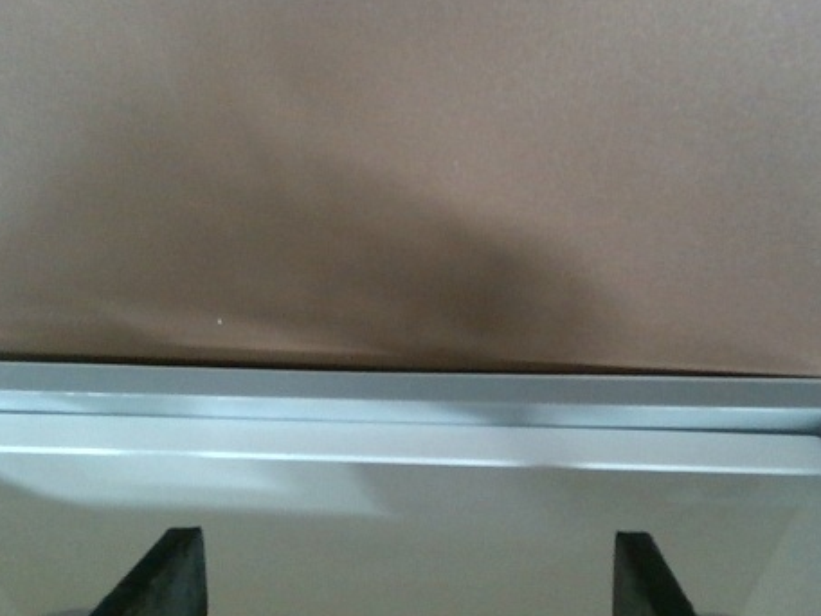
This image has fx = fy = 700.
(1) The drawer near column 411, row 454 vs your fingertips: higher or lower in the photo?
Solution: higher
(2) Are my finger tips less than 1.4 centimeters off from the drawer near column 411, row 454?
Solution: no
